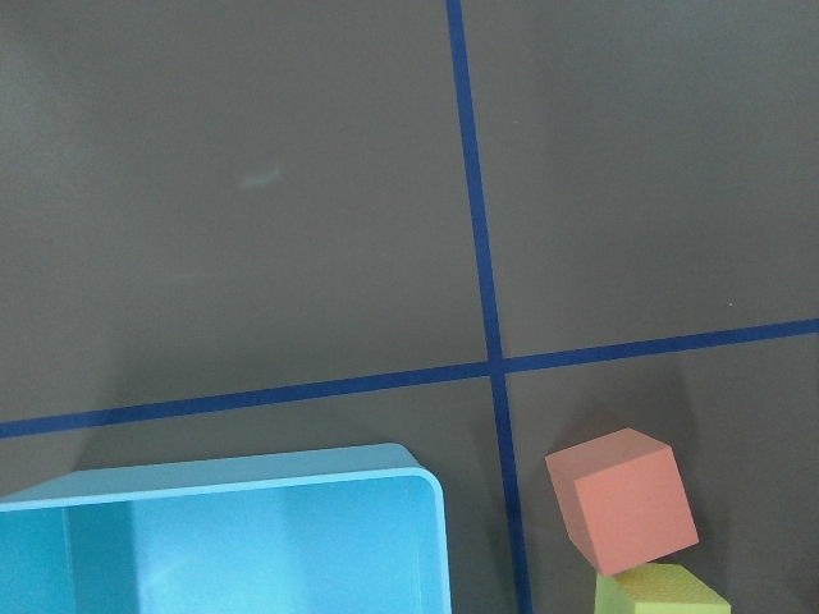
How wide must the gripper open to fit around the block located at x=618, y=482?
7.8 cm

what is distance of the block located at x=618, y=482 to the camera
35.4 cm

